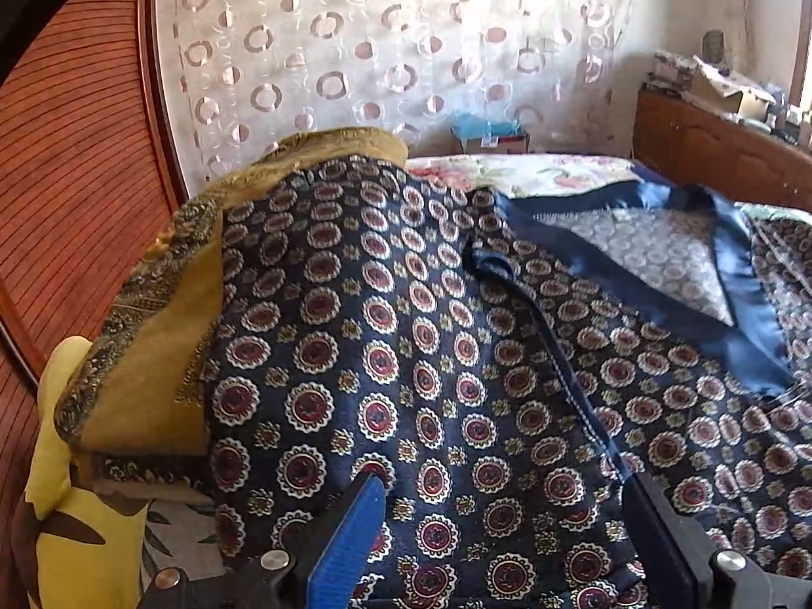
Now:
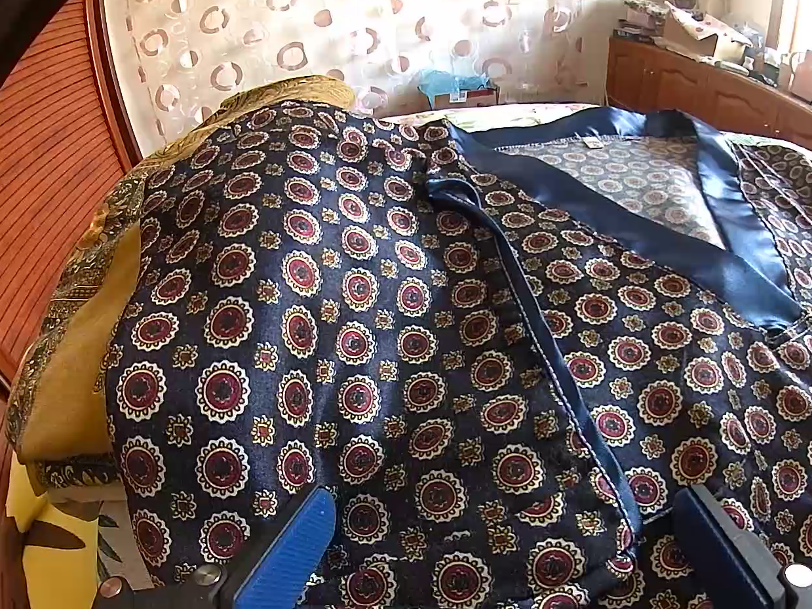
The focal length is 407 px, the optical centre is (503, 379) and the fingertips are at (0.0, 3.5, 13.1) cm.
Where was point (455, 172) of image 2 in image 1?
[499, 239]
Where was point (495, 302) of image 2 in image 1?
[534, 361]
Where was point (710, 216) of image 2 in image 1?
[721, 291]
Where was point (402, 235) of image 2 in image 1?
[453, 296]
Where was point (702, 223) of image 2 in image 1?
[713, 300]
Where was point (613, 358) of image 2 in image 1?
[629, 414]
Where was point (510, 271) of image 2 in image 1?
[545, 336]
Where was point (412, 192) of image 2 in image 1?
[459, 261]
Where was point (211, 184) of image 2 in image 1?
[293, 229]
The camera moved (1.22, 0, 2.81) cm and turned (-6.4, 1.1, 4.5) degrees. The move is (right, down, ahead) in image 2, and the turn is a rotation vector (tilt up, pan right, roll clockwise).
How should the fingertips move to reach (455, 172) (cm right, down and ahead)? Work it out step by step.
In image 1: (499, 239)
Lens distortion: too large to triangulate
Depth by eye ≈ 20.4 cm
Right of the camera ≈ -2.7 cm
Down from the camera ≈ -11.5 cm
Offset = (right, down, depth) - fingertips = (-2.7, -11.5, 20.4) - (0.0, 3.5, 13.1) = (-2.7, -15.0, 7.3) cm
If I closed now, would that point be between the fingertips? no
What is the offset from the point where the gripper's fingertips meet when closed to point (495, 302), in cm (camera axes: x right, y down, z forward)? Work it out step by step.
In image 1: (534, 361)
Lens distortion: small
With the camera's turn undone = (534, 361) rotated by (6.4, -1.1, -4.5) degrees = (523, 313)
Parallax in x = 523 - 495 = 28 px
Pixels from centre = 523 - 503 = 20 px
Depth = (focal length * move right - pixels from centre * move ahead) / parallax = (407 * 1.22 - 20 * 2.81) / 28 = (496.54 - 56.2) / 28 = 440.34 / 28 = 15.7 cm
Right of the camera = (x - centre x) * depth / focal length = (495 - 503) * 15.7 / 407 = -0.3 cm
Down from the camera = (y - centre y) * depth / focal length = (302 - 379) * 15.7 / 407 = -3.0 cm
Offset = (right, down, depth) - fingertips = (-0.3, -3.0, 15.7) - (0.0, 3.5, 13.1) = (-0.3, -6.5, 2.6) cm
If I closed now, would that point be between the fingertips? no
